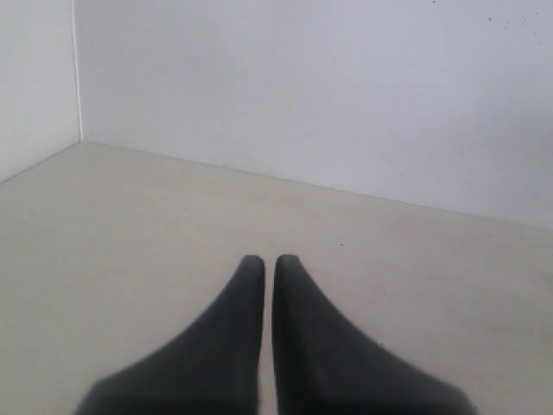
pixel 89,117 range from camera (millimeters): 708
pixel 273,28 range from camera (millimeters): 592
pixel 380,251 range from camera (millimeters): 538
